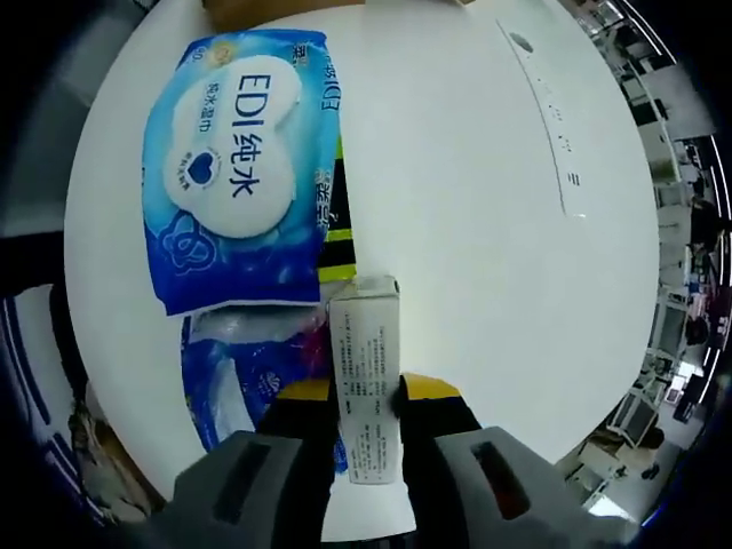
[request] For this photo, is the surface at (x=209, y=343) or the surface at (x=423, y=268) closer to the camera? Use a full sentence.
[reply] Between the surface at (x=209, y=343) and the surface at (x=423, y=268), the lens is nearest to the surface at (x=209, y=343).
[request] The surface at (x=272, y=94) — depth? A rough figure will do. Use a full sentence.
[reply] Measured from the camera, the surface at (x=272, y=94) is 4 inches away.
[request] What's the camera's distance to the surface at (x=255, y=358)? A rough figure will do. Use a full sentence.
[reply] The camera's distance to the surface at (x=255, y=358) comes out to 4 inches.
